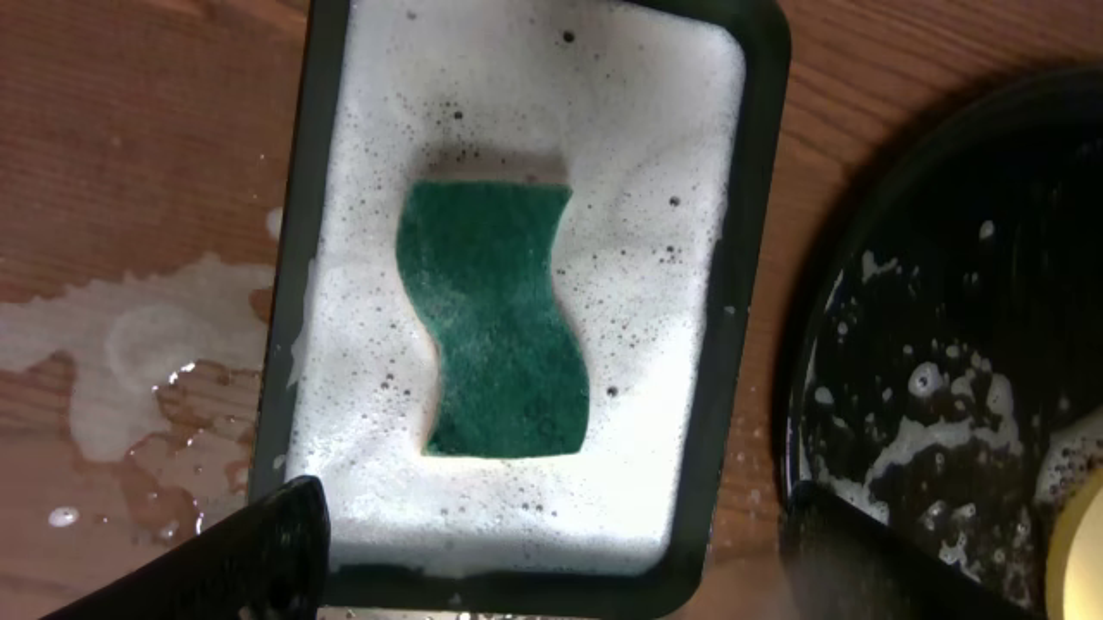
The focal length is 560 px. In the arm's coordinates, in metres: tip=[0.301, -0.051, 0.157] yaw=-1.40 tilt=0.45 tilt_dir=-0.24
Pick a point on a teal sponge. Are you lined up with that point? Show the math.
Teal sponge: pixel (495, 319)
Going straight down, the gripper lands at: (489, 377)
Error right in the picture ≈ 0.003 m
Error up in the picture ≈ 0.024 m
Picture right, in the arm's axes = (cos(yaw), sin(yaw)) = (cos(-1.40), sin(-1.40)) = (0.170, -0.985)
Picture up, in the arm's axes = (-sin(yaw), cos(yaw)) = (0.985, 0.170)
Move = error right × picture right + error up × picture up = 0.003 × (0.170, -0.985) + 0.024 × (0.985, 0.170) = (0.024, 0.001) m
Goal = tip + move = (0.301, -0.051) + (0.024, 0.001) = (0.325, -0.050) m
Length of the move = √(0.024² + 0.001²) = 0.024 m
Lined up (within 0.02 m)? 0.024 ≥ 0.02, so no
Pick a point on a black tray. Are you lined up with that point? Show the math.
Black tray: pixel (726, 310)
Going straight down, the gripper lands at: (489, 377)
Error right in the picture ≈ 0.110 m
Error up in the picture ≈ 0.027 m
Picture right, in the arm's axes = (cos(yaw), sin(yaw)) = (cos(-1.40), sin(-1.40)) = (0.170, -0.985)
Picture up, in the arm's axes = (-sin(yaw), cos(yaw)) = (0.985, 0.170)
Move = error right × picture right + error up × picture up = 0.110 × (0.170, -0.985) + 0.027 × (0.985, 0.170) = (0.045, -0.104) m
Goal = tip + move = (0.301, -0.051) + (0.045, -0.104) = (0.346, -0.155) m
Length of the move = √(0.045² + (-0.104)²) = 0.113 m
Lined up (within 0.02 m)? 0.113 ≥ 0.02, so no
